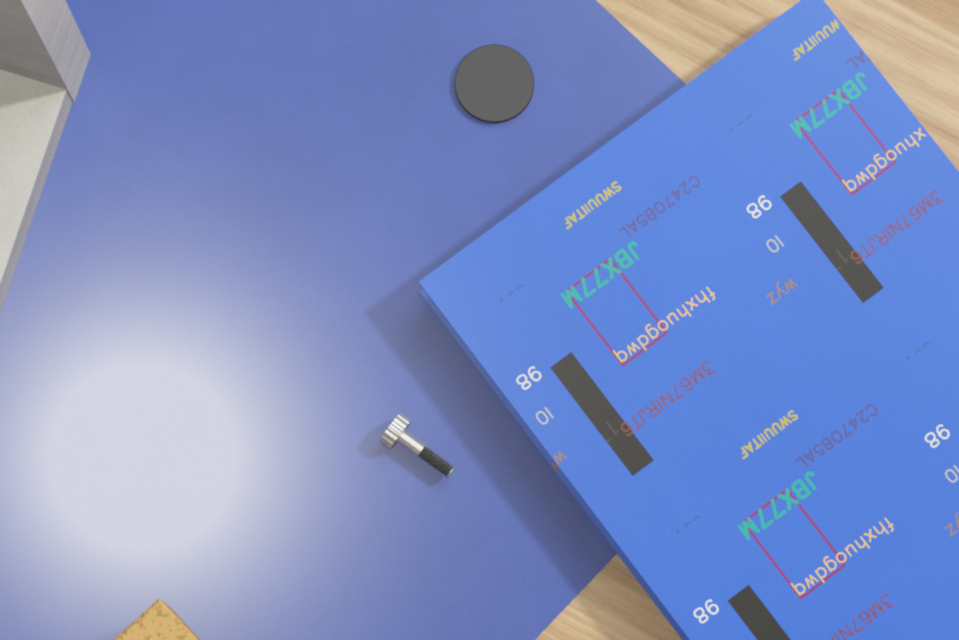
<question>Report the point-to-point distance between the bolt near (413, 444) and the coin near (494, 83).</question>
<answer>0.100 metres</answer>
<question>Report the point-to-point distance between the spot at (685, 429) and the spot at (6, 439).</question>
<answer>0.178 metres</answer>
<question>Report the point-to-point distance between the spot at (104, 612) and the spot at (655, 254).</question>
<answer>0.171 metres</answer>
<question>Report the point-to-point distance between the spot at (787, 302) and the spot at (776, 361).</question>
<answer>0.016 metres</answer>
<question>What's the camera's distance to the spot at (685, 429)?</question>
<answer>0.822 metres</answer>
